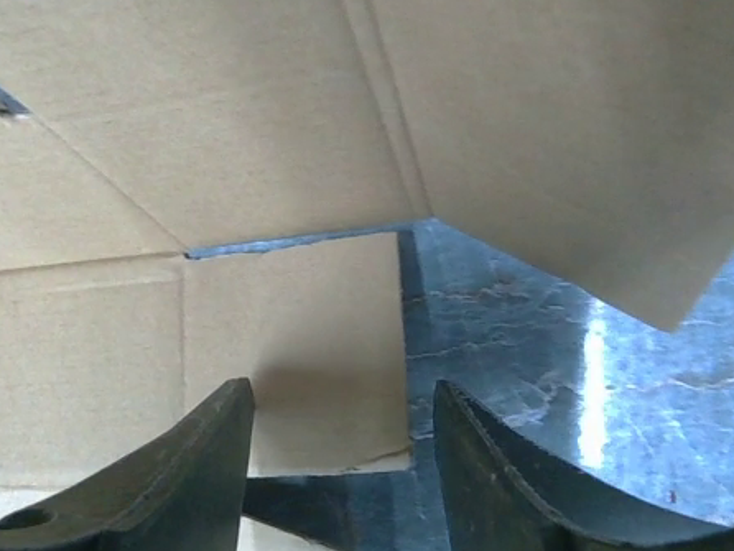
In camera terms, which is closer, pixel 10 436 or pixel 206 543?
pixel 206 543

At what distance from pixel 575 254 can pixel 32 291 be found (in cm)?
14.1

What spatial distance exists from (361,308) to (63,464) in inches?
3.56

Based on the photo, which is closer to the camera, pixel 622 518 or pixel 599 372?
pixel 622 518

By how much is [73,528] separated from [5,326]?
0.412 ft

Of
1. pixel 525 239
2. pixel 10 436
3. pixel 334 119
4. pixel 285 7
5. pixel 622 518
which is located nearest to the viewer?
pixel 622 518

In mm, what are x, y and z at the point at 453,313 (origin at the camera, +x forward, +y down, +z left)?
(155, 9, -21)

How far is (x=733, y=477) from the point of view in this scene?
0.472ft

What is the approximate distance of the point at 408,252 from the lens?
157mm

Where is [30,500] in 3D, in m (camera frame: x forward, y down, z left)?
(0.167, 0.061, 0.091)

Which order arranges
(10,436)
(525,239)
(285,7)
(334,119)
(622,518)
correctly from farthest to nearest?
1. (10,436)
2. (525,239)
3. (334,119)
4. (285,7)
5. (622,518)

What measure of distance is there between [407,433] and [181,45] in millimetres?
98

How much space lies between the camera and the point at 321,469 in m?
0.156

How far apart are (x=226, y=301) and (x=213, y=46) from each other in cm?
7.7

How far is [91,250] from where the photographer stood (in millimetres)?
165

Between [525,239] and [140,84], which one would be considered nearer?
[140,84]

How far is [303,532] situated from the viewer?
16.4cm

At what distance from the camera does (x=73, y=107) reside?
11.2cm

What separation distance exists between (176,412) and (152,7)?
10.3 cm

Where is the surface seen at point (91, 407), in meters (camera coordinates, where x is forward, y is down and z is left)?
(0.167, 0.035, 0.073)

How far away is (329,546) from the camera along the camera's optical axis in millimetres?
162

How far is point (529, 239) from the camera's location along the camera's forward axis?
0.143 meters

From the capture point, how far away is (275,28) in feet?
0.319
